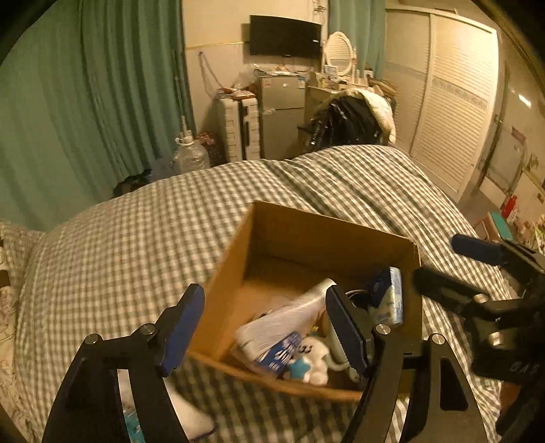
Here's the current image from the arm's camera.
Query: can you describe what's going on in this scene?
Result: an open cardboard box with a few items inside sits on a bed with checked bedding, and black gripper parts reach in from the bottom and right. behind it there are green curtains, a suitcase, a wall-mounted screen and a white louvered door.
Query: Compute the depth of the point at (315,358) in camera coordinates.
Result: It's 190 mm away.
Query: depth from camera for the point at (290,317)
Result: Approximately 206 mm.
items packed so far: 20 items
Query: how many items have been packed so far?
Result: 20 items have been packed so far.
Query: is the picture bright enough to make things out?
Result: yes, bright enough
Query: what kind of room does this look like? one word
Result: bedroom
Query: Which one is closer up, the blue-and-white tube at (388,296) or the grey checked duvet at (136,245)?
Result: The blue-and-white tube is nearer.
Query: depth of the open cardboard box at (307,235)
Result: 262 mm from the camera.
